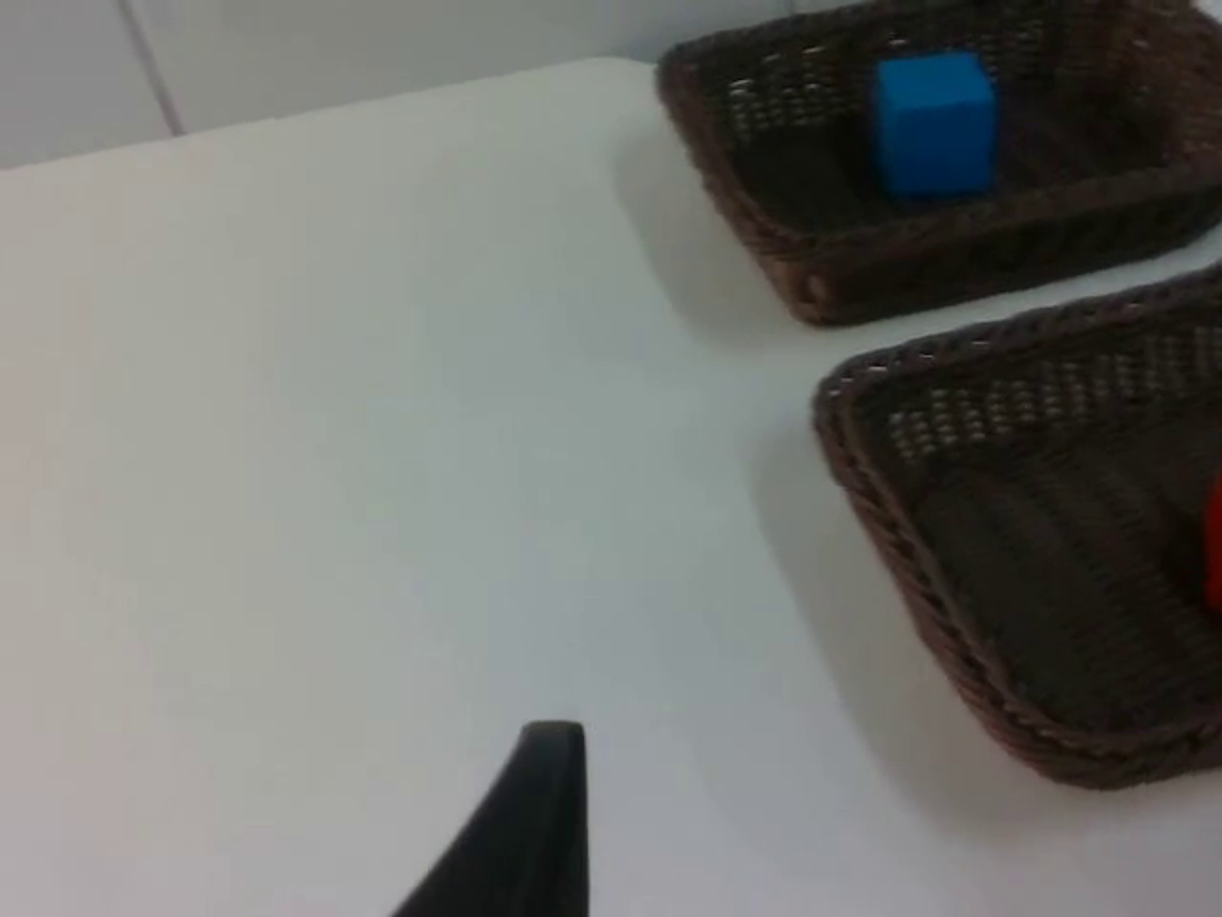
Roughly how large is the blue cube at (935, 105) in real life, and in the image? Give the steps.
Real size ≈ 6.9 cm
Endpoints: (935, 56), (935, 195)
Size in the image = 195 − 56 = 139 px
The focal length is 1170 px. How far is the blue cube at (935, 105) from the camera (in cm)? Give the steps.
Depth = focal length × real size / size in the image = 1170 × 6.9 / 139 = 58.1 cm
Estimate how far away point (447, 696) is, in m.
0.455
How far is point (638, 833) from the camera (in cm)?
41.5
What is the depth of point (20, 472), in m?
0.544
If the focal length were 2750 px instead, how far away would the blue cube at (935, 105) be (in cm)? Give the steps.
Depth = focal length × real size / size in the image = 2750 × 6.9 / 139 = 136.5 cm
